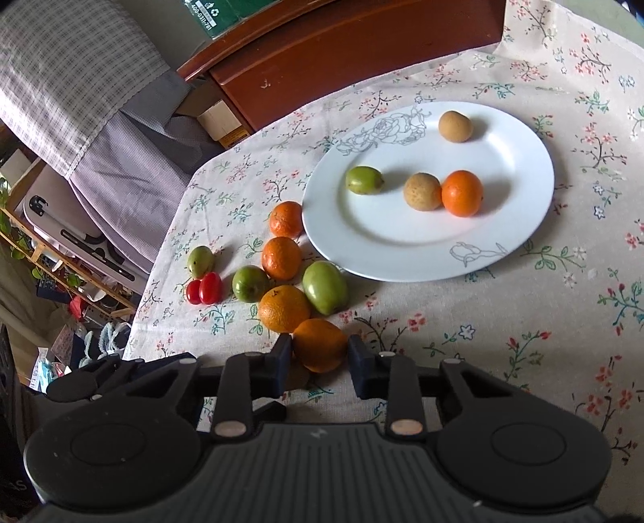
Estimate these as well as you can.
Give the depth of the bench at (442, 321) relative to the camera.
about 0.156 meters
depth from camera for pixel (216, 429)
about 0.057 meters
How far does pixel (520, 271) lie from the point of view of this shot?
about 0.146 meters
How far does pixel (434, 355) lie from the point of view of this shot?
about 0.149 meters
